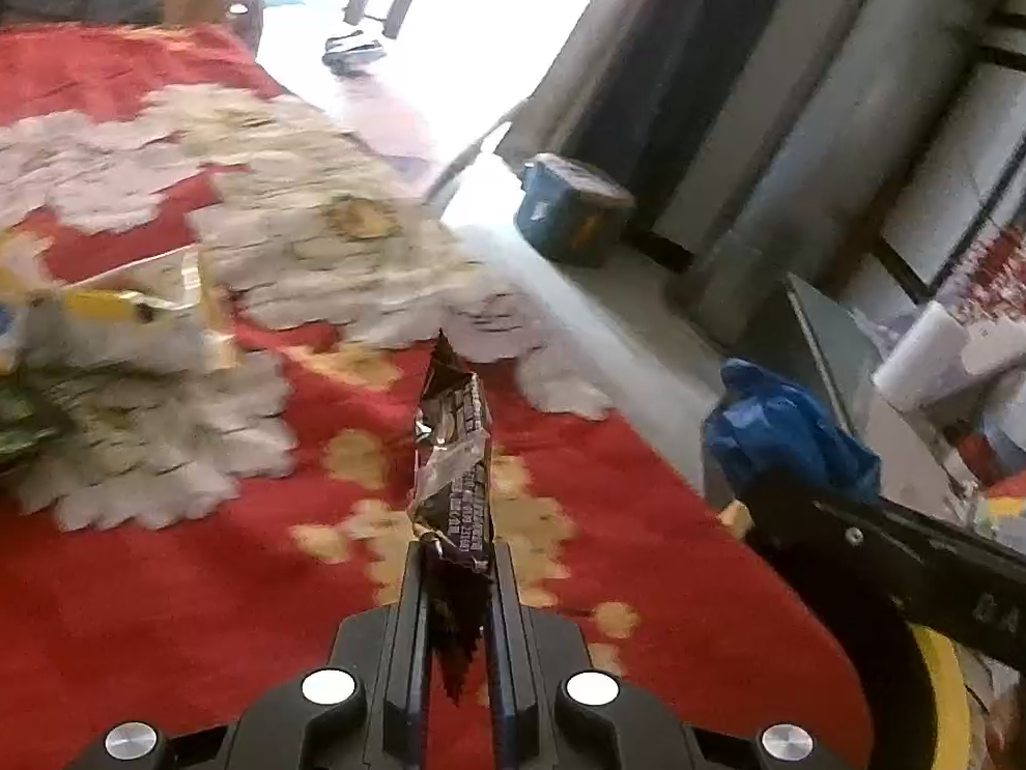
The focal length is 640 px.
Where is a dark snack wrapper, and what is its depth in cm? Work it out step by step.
Location: (454, 425)
Edges: (412, 519), (490, 517)
Span in pixels = √((490 - 412)² + (519 - 517)²) = 78 px
Actual span ≈ 1.4 cm
Distance = focal length × actual span / span in pixels = 640 × 1.4 / 78 = 11.5 cm
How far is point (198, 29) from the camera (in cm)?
50.8
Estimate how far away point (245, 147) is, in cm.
34.0
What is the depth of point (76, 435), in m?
0.169
